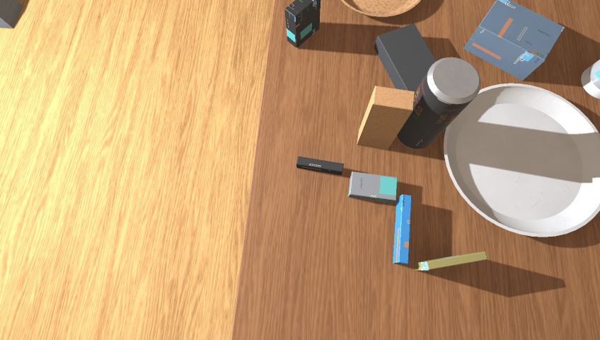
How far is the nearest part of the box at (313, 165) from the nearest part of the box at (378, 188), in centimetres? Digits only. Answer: 1.2
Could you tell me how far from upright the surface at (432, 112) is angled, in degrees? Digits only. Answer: 0
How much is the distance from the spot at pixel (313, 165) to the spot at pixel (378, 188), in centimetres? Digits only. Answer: 8.7
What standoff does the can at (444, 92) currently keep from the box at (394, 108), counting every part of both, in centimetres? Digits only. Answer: 0.9
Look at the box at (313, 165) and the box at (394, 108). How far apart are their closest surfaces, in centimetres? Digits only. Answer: 3.8
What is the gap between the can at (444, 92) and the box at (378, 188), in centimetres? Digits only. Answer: 5.0
